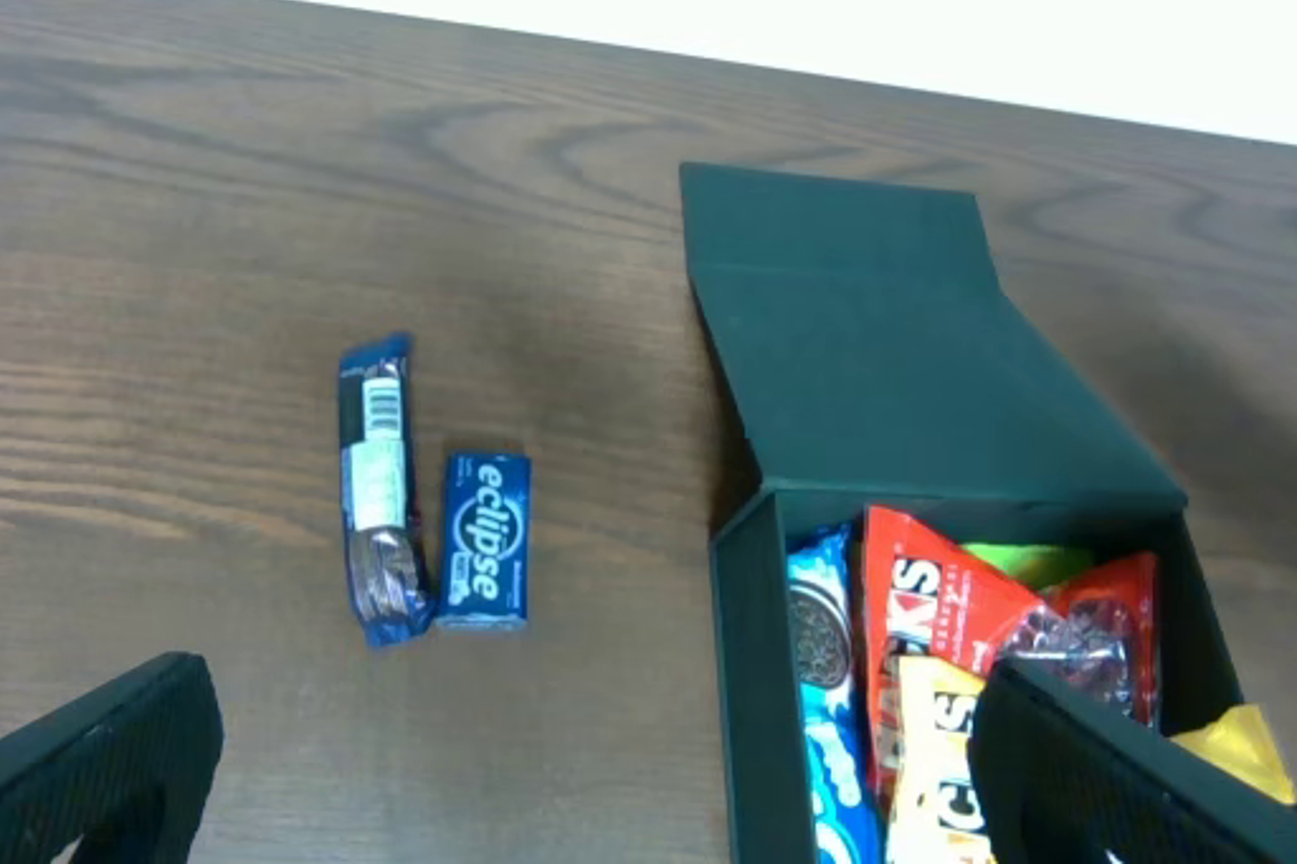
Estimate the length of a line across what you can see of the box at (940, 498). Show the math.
Physical size: about 20.8 cm
Edge pixels: (729, 515), (1174, 481)
Size in pixels = sqrt((1174 - 729)^2 + (515 - 481)^2) = 446 px
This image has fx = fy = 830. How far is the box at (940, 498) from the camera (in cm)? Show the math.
Depth = focal length * physical size / size in pixels = 830 * 20.8 / 446 = 38.7 cm
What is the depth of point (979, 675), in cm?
33.1
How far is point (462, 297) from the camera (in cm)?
44.3
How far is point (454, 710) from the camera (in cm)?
35.6
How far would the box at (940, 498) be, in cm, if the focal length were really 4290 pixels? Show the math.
Depth = focal length * physical size / size in pixels = 4290 * 20.8 / 446 = 200.1 cm
